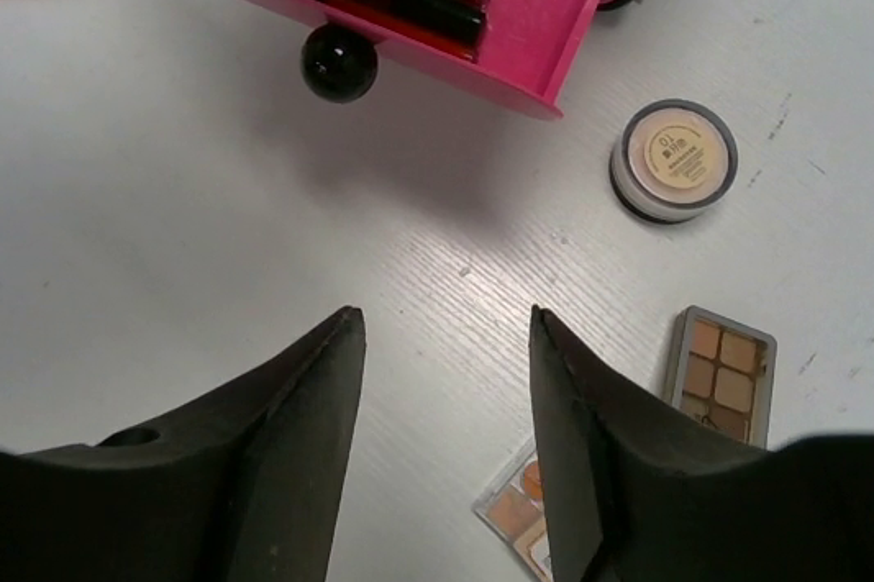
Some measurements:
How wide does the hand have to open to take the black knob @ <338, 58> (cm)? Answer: Approximately 2.9 cm.
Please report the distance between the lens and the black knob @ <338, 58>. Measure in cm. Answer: 25.0 cm, roughly.
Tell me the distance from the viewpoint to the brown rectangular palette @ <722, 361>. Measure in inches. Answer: Somewhere near 12.6 in.
